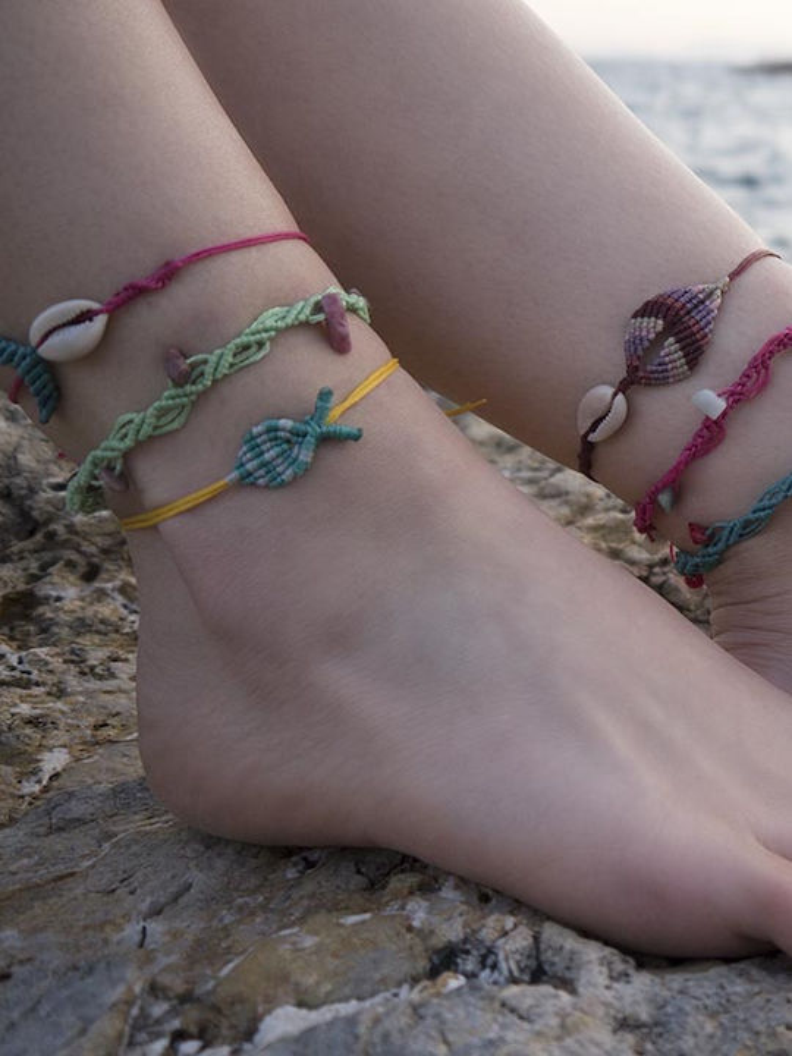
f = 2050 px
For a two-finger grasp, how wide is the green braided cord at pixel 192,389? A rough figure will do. 0.01 m
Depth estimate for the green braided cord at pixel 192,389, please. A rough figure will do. 0.56 m
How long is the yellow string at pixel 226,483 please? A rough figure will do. 0.11 m
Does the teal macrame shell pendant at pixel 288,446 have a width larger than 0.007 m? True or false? true
